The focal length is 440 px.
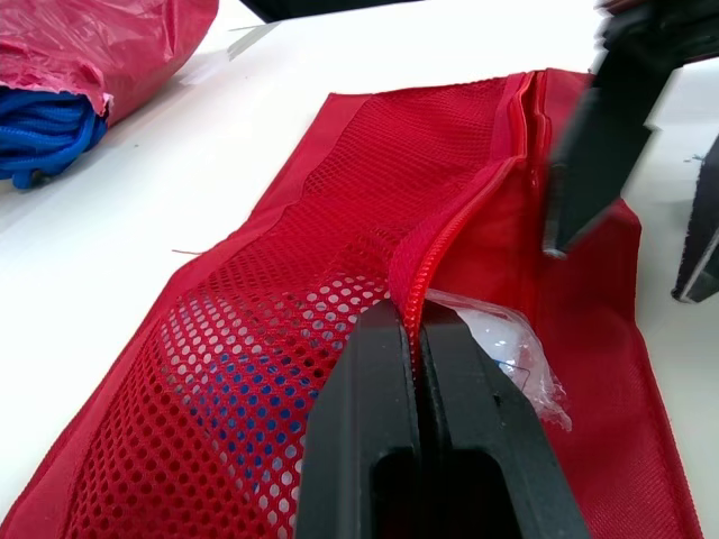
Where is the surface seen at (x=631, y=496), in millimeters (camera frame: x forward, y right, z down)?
(102, 63, 53)

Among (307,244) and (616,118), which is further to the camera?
(307,244)

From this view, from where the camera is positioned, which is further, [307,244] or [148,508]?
[307,244]

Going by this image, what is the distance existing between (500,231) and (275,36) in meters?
0.480

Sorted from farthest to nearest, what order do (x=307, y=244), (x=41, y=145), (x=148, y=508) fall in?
1. (x=41, y=145)
2. (x=307, y=244)
3. (x=148, y=508)

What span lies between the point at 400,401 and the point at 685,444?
9.2 cm

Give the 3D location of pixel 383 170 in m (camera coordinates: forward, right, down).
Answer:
(0.216, 0.010, -0.050)

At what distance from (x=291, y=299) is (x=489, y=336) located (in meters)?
0.056

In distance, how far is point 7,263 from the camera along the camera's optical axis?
0.783 ft

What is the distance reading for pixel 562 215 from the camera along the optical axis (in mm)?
138

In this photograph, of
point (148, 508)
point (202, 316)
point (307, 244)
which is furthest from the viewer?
point (307, 244)

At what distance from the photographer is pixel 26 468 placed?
0.423 feet

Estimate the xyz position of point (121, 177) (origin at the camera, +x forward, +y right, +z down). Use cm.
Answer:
(29.5, -16.2, -6.4)

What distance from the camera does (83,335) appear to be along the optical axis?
18.1cm

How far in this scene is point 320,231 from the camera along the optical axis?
0.600 ft

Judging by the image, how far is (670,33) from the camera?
0.124m

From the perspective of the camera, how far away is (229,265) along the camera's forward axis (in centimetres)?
16.3

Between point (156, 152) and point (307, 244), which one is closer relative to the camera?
point (307, 244)

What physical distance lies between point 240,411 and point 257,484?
0.017 meters

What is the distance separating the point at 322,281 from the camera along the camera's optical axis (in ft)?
0.436

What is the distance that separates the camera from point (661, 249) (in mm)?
156

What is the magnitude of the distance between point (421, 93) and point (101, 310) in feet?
0.673
